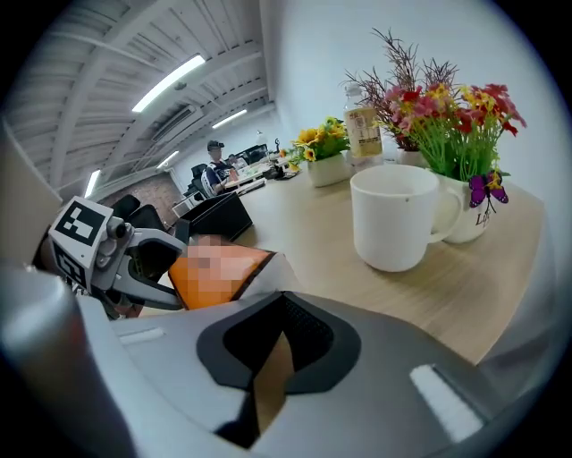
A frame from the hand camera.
Input: What depth does the camera see point [285, 173] at in mm? A rough figure will do. Write numbers in words.
Output: six hundred ninety-four millimetres
Input: Which has the larger distance to the camera, point [388, 210] or point [287, 203]?
Output: point [287, 203]
Input: distance from camera to point [305, 179] in mm? A rough figure will do. Write numbers in words.
Output: five hundred nine millimetres
Input: how far away is point [335, 249] from the camera in this shot
(in mm) A rough figure will do. Write numbers in words.
Output: one hundred eighty-one millimetres
Input: Tell which is farther away: point [301, 160] or point [275, 126].
Output: point [275, 126]
